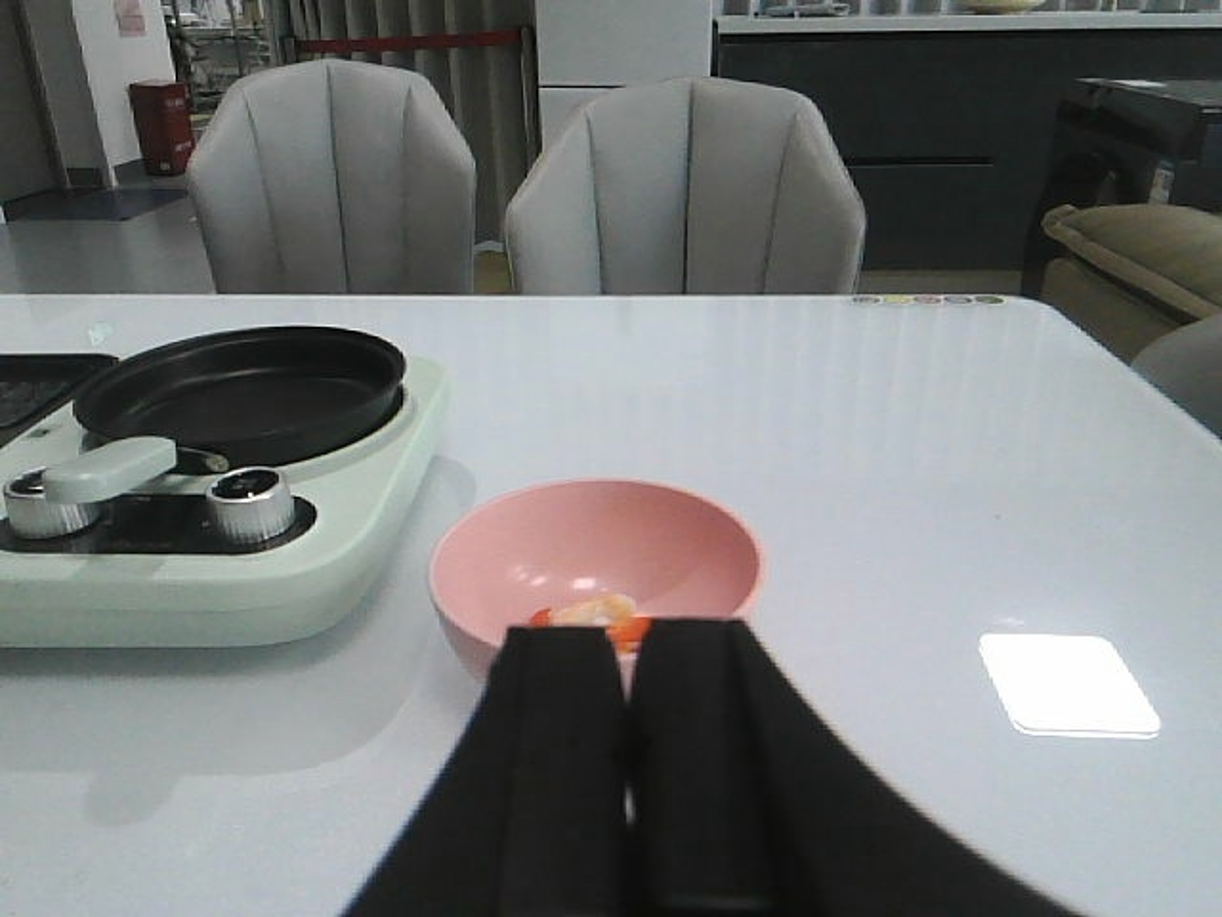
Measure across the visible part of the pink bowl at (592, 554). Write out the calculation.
Actual span ≈ 13.2 cm
Opposite edges: (431, 595), (745, 526)
Span in pixels = sqrt((745 - 431)^2 + (595 - 526)^2) = 321 px
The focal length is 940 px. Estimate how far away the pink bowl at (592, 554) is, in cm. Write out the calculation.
Depth = focal length * actual span / span in pixels = 940 * 13.2 / 321 = 38.7 cm
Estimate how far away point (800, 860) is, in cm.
7.0
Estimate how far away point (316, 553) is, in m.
0.377
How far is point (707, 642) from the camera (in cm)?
10.7
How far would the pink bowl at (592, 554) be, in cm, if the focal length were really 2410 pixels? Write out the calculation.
Depth = focal length * actual span / span in pixels = 2410 * 13.2 / 321 = 99.1 cm
